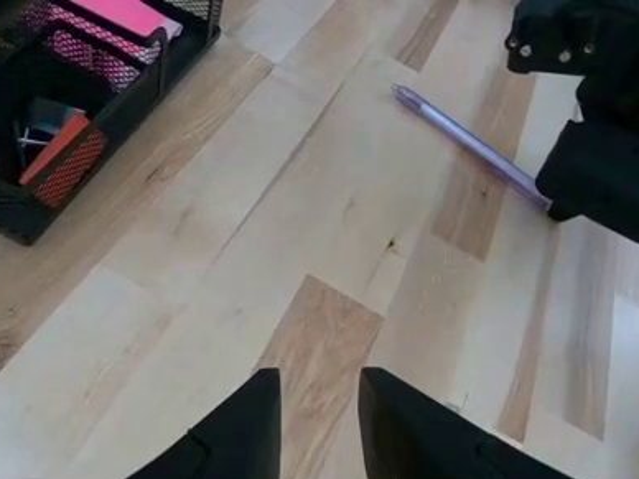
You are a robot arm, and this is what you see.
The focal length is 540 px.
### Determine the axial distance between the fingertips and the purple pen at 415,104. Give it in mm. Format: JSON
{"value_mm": 313}

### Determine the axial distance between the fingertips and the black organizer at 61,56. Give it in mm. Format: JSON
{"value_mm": 209}

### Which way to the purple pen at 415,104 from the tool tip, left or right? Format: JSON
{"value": "right"}

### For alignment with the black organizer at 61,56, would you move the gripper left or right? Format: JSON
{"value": "left"}

